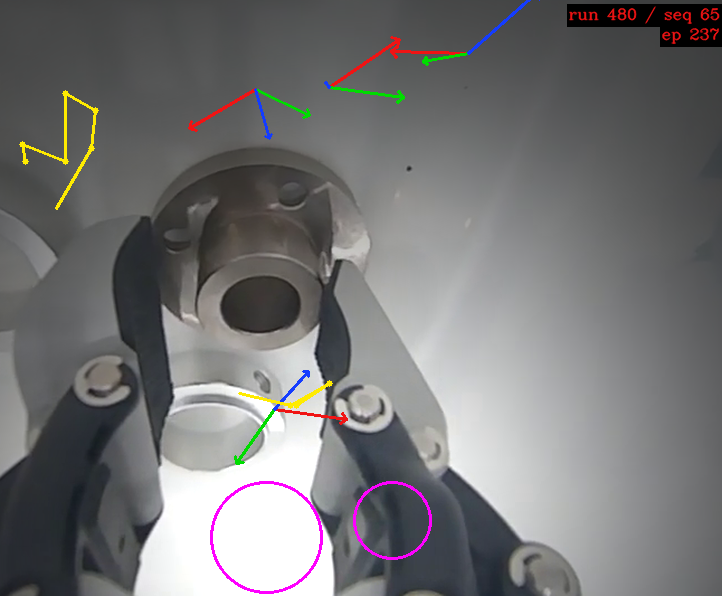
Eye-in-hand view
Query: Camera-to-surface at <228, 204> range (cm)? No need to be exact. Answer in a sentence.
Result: I'd say 12 centimeters.
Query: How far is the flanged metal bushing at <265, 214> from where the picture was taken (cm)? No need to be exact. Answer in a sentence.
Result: Its depth is about 12 centimeters.
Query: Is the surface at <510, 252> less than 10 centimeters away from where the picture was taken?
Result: no
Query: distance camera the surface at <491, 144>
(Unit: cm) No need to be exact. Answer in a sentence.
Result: The depth is 13 centimeters.
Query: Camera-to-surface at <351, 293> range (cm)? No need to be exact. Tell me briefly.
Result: Around 12 centimeters.
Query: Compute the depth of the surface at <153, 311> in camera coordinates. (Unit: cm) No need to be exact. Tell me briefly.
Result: Roughly 11 centimeters.
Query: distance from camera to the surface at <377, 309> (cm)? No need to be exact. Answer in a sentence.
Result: It's roughly 12 centimeters from the lens.
